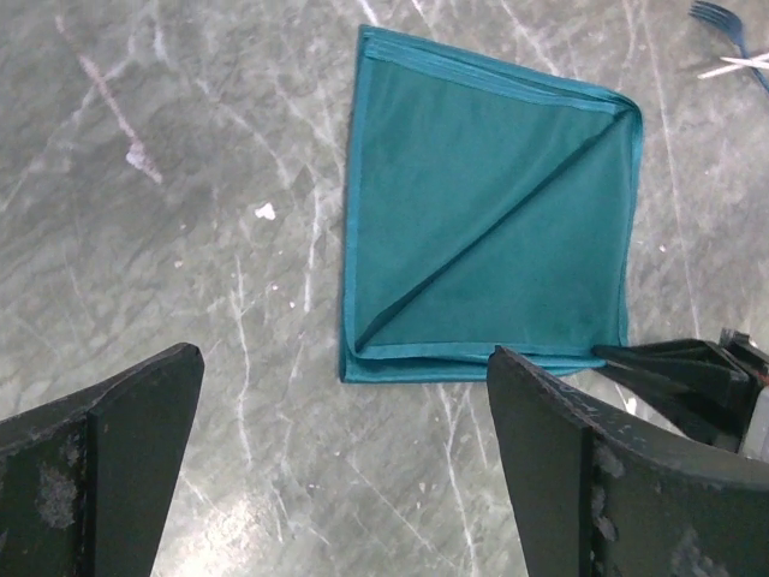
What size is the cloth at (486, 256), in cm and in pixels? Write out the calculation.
Actual size ~ 24.6 cm
Edges: (476, 380), (502, 62)
Size in the image = sqrt((502 - 476)**2 + (380 - 62)**2) = 319 px
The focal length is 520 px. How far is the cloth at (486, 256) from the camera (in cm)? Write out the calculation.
Distance = focal length * actual size / size in the image = 520 * 24.6 / 319 = 40.1 cm
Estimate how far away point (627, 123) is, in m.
0.447
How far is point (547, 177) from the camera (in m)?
0.417
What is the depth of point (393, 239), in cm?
36.6
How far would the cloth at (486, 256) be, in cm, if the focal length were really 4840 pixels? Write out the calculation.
Distance = focal length * actual size / size in the image = 4840 * 24.6 / 319 = 373.2 cm
